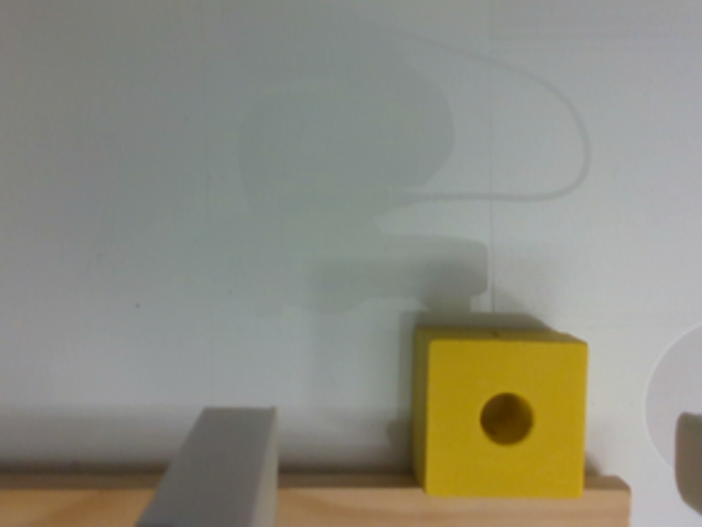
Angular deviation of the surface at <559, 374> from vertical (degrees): 88°
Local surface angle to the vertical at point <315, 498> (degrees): 81°
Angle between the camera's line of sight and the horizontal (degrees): 83°
